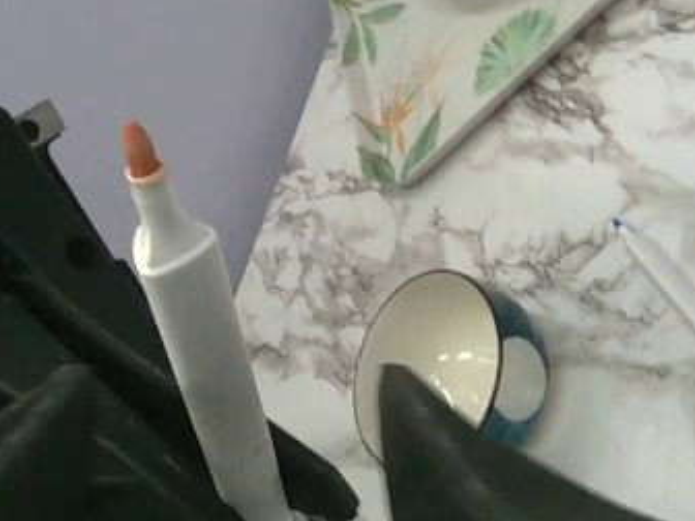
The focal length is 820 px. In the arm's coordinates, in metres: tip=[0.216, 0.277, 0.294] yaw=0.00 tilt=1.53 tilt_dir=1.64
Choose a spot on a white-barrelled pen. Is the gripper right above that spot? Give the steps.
White-barrelled pen: at (679, 290)
Going straight down, the gripper lands: right of the image
Offset right in the image: about -0.042 m
Offset up in the image: about 0.145 m
Image right, in the arm's axes = (cos(yaw), sin(yaw)) = (cos(0.00), sin(0.00)) = (1.000, 0.000)
Image up, in the arm's axes = (-sin(yaw), cos(yaw)) = (0.000, 1.000)
Move = offset right * image right + offset up * image up = -0.042 * (1.000, 0.000) + 0.145 * (0.000, 1.000) = (-0.042, 0.145) m
Goal = tip + move = (0.216, 0.277) + (-0.042, 0.145) = (0.174, 0.422) m
Distance to move = sqrt((-0.042)^2 + 0.145^2) = 0.151 m
Lined up (within 0.02 m)? 0.151 >= 0.02, so no
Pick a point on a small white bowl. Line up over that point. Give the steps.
Small white bowl: at (462, 335)
Going straight down, the gripper lands: right of the image
Offset right in the image: about -0.155 m
Offset up in the image: about 0.169 m
Image right, in the arm's axes = (cos(yaw), sin(yaw)) = (cos(0.00), sin(0.00)) = (1.000, 0.000)
Image up, in the arm's axes = (-sin(yaw), cos(yaw)) = (0.000, 1.000)
Move = offset right * image right + offset up * image up = -0.155 * (1.000, 0.000) + 0.169 * (0.000, 1.000) = (-0.155, 0.169) m
Goal = tip + move = (0.216, 0.277) + (-0.155, 0.169) = (0.061, 0.446) m
Distance to move = sqrt((-0.155)^2 + 0.169^2) = 0.229 m
Lined up before the move (within 0.02 m)? 0.229 >= 0.02, so no
